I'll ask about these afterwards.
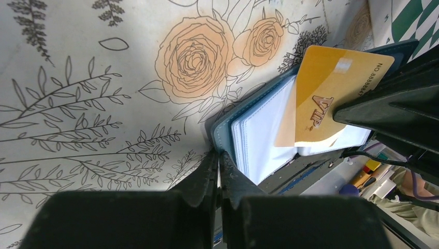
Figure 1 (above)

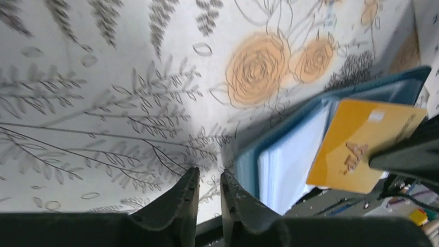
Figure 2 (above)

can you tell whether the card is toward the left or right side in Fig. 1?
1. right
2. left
1

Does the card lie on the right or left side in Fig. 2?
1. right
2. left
1

